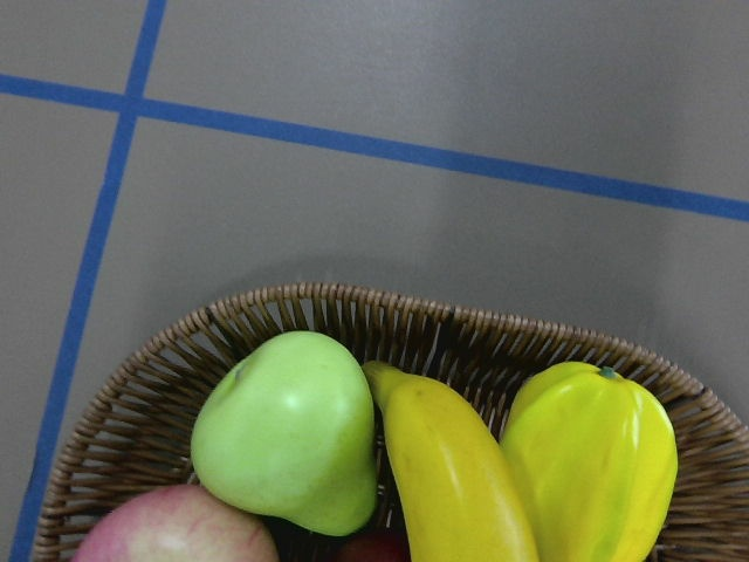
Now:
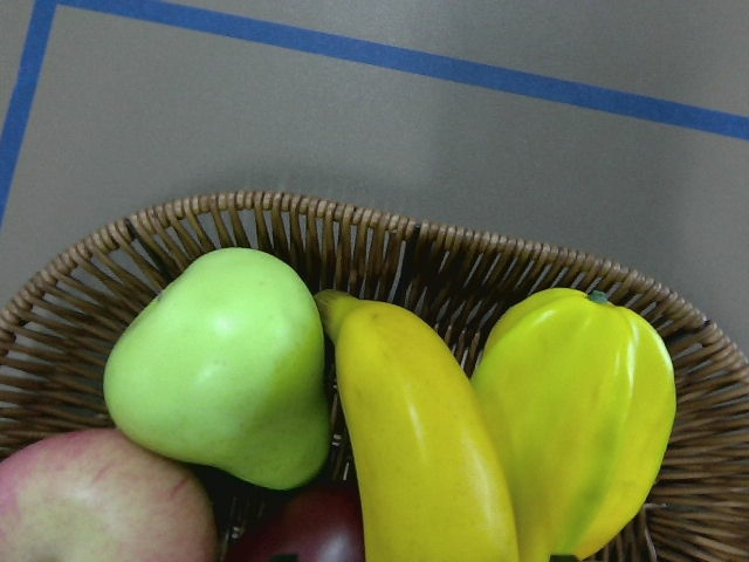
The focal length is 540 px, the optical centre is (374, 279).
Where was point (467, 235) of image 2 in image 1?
[494, 318]
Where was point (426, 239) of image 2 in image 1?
[459, 321]
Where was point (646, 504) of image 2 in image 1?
[657, 545]
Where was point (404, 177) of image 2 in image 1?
[436, 258]
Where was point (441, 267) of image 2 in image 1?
[471, 343]
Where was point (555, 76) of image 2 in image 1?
[566, 168]
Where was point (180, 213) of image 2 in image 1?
[251, 302]
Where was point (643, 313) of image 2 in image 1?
[647, 381]
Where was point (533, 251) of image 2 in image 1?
[551, 331]
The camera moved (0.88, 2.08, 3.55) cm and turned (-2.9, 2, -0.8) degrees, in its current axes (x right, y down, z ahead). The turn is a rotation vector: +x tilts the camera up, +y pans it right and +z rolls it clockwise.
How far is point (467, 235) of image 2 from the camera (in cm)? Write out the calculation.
In image 1: (494, 318)
Lens distortion: small
Corrected for the turn = (494, 318) rotated by (2.9, -2, 0.8) degrees = (474, 292)
Parallax in y = 292 - 235 = 57 px
Pixels from centre = 292 - 279 = 13 px
Depth = (focal length * move down - pixels from centre * move ahead) / parallax = (540 * 2.08 - 13 * 3.55) / 57 = (1123.2 - 46.15) / 57 = 1077.05 / 57 = 18.9 cm
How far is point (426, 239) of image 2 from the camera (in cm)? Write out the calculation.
In image 1: (459, 321)
Lens distortion: small
Corrected for the turn = (459, 321) rotated by (2.9, -2, 0.8) degrees = (439, 294)
Parallax in y = 294 - 239 = 55 px
Pixels from centre = 294 - 279 = 15 px
Depth = (focal length * move down - pixels from centre * move ahead) / parallax = (540 * 2.08 - 15 * 3.55) / 55 = (1123.2 - 53.25) / 55 = 1069.95 / 55 = 19.5 cm
